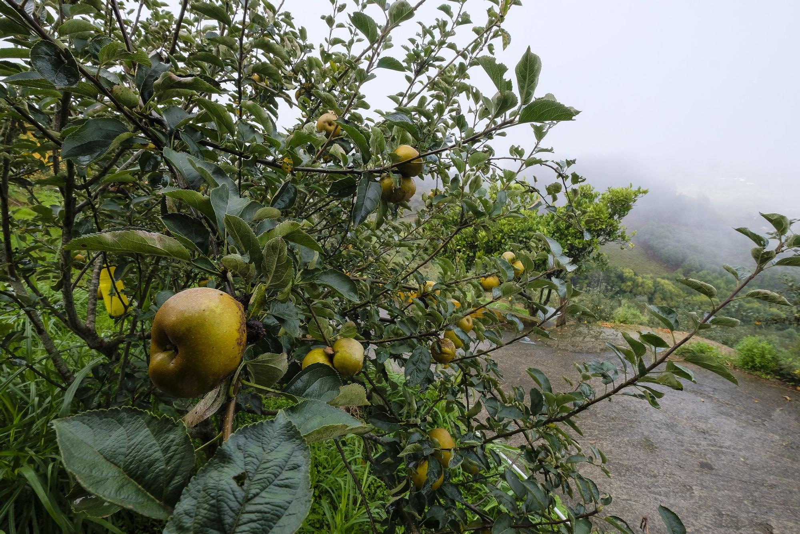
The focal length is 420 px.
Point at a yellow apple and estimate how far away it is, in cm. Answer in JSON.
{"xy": [196, 341], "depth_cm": 27.7}
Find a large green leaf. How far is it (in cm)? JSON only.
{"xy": [128, 457], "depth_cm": 20.1}
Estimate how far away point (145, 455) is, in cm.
20.5
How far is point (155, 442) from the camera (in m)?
0.208
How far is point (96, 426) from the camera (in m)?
0.202
